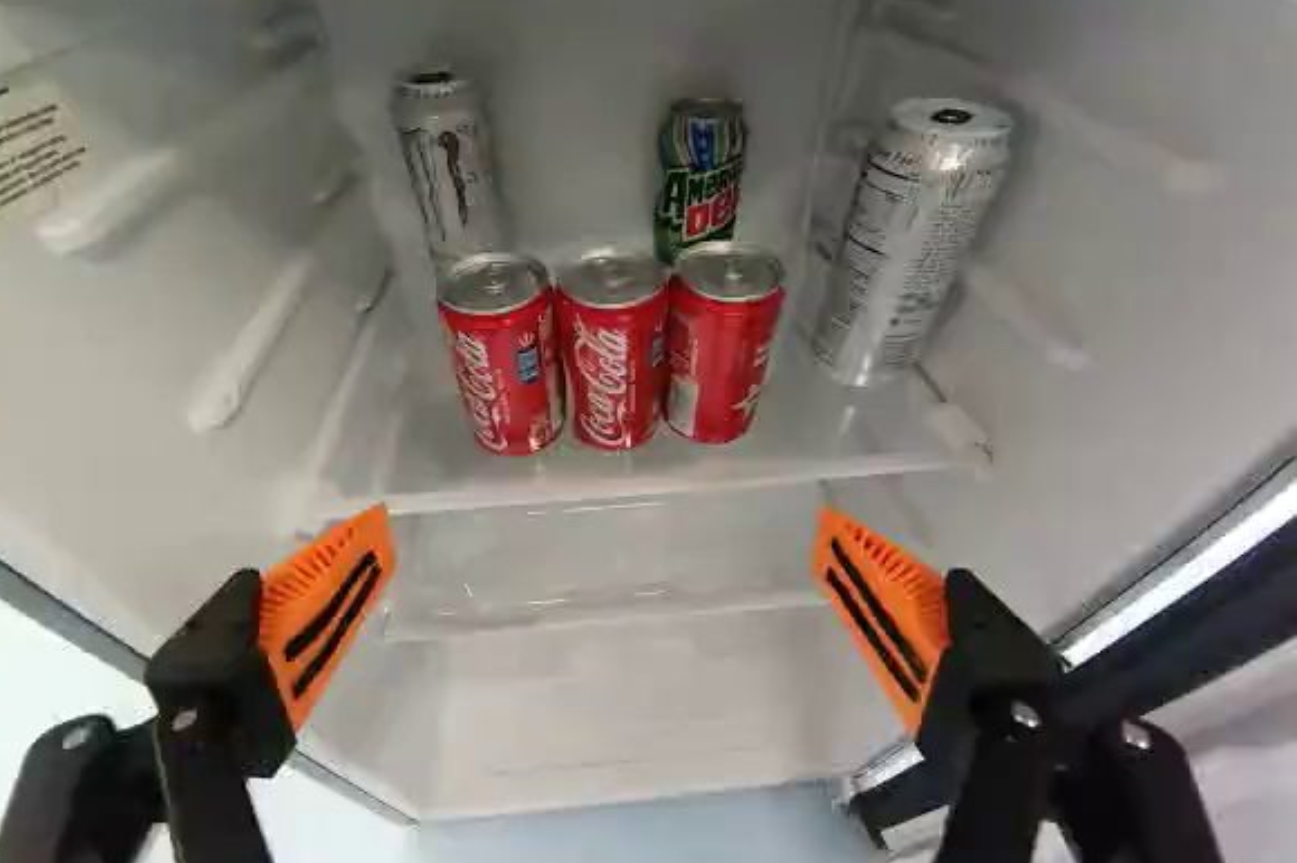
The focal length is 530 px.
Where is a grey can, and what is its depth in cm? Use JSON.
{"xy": [448, 168], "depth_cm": 34.4}
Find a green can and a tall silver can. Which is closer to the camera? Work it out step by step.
Green can: at (703, 184), depth ≈ 39.2 cm
Tall silver can: at (911, 240), depth ≈ 27.3 cm
Compare the depths: 27.3 < 39.2
Answer: tall silver can
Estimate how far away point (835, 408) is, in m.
0.349
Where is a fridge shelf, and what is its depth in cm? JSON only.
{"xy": [649, 484], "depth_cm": 29.8}
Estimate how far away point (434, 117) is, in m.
0.326
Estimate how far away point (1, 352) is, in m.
0.151
